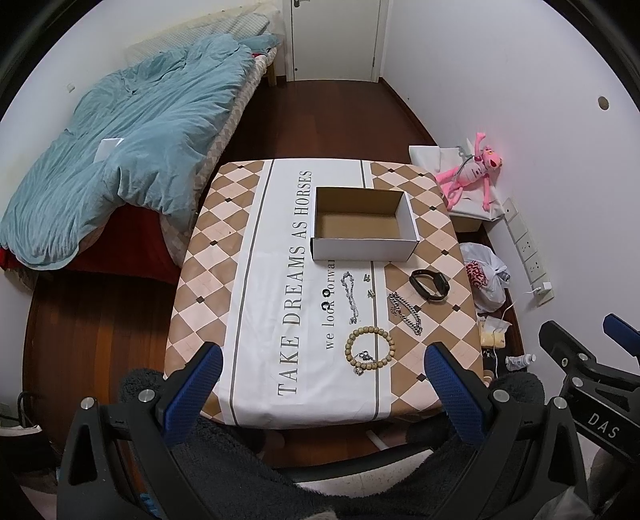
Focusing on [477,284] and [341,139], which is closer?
[477,284]

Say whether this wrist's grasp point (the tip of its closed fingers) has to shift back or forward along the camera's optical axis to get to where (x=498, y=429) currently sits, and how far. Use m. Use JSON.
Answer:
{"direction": "back", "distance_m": 0.083}

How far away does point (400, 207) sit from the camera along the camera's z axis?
46.8 centimetres

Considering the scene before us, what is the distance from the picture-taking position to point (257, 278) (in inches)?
16.87

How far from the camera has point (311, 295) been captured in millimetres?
416

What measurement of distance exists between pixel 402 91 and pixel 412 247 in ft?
6.348

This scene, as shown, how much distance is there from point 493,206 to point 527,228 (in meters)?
0.205

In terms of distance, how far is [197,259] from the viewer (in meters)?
0.444

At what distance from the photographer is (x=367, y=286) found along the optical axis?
16.73 inches

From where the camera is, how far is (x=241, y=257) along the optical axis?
1.470ft

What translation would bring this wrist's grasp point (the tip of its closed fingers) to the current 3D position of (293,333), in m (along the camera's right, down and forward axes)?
(-0.045, 0.064, 0.254)

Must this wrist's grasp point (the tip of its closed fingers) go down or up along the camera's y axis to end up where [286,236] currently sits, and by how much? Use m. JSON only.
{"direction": "up", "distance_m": 0.103}

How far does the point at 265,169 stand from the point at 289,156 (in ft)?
2.728

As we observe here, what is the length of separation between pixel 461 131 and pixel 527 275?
805 millimetres

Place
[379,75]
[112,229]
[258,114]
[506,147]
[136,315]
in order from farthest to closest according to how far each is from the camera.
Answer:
[379,75] → [258,114] → [136,315] → [506,147] → [112,229]

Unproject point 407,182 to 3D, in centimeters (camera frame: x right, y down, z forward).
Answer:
(21.5, -22.3, 55.6)

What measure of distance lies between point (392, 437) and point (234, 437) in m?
0.466

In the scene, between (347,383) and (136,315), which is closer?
(347,383)

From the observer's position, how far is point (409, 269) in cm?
44.1

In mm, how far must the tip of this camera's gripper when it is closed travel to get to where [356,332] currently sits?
264

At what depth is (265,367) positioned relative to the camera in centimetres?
35.8

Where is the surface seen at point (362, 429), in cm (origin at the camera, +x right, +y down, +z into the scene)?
(13.2, 50.6, 66.1)

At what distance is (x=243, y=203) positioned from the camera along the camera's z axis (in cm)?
51.3

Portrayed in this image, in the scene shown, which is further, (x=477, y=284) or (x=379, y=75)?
(x=379, y=75)

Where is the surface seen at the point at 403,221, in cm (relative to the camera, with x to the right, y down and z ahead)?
(16.1, -9.9, 45.7)

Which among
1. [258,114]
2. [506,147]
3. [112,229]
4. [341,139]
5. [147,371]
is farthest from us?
[258,114]

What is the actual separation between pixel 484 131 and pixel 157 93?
154.5 centimetres
